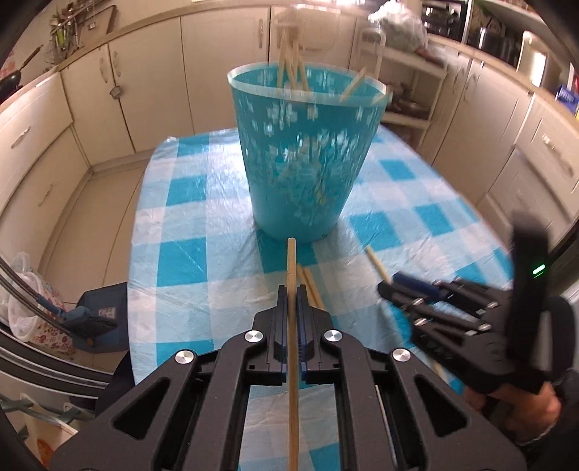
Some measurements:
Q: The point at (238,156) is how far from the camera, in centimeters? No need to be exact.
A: 32 centimeters.
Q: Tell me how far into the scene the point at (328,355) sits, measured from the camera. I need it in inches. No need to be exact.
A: Its depth is about 3 inches.
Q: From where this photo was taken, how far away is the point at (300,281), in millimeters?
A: Somewhere near 205 millimeters.
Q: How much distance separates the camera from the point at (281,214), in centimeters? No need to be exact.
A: Approximately 20 centimeters.
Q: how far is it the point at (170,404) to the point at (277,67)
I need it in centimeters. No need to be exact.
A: Best guess: 25 centimeters.
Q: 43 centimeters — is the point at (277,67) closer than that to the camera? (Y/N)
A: Y
